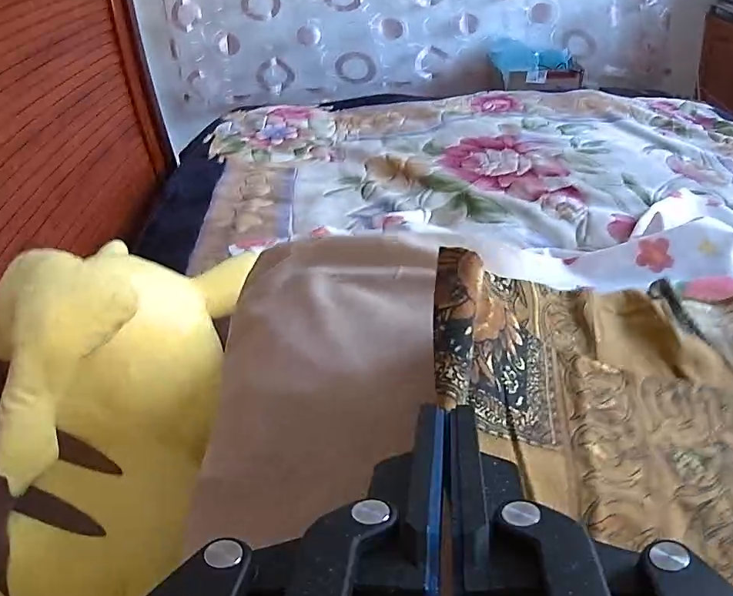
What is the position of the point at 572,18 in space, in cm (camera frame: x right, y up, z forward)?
(75.4, 110.4, 149.6)

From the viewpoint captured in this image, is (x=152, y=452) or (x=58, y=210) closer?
(x=152, y=452)

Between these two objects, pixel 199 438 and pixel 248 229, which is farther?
pixel 248 229

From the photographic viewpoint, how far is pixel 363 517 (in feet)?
0.25

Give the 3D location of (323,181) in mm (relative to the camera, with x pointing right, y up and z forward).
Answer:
(-87, 226, 911)

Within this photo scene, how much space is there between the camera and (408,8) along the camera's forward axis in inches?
60.51

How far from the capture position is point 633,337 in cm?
21.6

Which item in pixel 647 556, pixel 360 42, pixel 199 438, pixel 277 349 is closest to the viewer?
pixel 647 556

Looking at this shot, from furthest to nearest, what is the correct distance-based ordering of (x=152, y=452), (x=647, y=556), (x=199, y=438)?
1. (x=199, y=438)
2. (x=152, y=452)
3. (x=647, y=556)

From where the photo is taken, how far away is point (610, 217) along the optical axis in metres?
0.72

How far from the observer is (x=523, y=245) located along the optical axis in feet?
2.32

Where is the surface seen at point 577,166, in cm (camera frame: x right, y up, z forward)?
(41.7, 26.9, 86.7)

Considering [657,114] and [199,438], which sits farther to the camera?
[657,114]

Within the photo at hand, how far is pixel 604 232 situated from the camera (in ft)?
2.30

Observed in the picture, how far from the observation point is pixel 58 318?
0.30 meters

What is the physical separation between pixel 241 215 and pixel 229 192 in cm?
9.0

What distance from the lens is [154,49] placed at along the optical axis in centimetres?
160.1

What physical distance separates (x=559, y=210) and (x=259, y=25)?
1419 mm

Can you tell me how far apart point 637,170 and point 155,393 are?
933 mm

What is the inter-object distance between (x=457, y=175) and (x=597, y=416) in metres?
0.76

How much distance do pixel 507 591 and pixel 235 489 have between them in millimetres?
144

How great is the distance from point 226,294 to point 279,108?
838 mm

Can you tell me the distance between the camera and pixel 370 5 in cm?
153.0
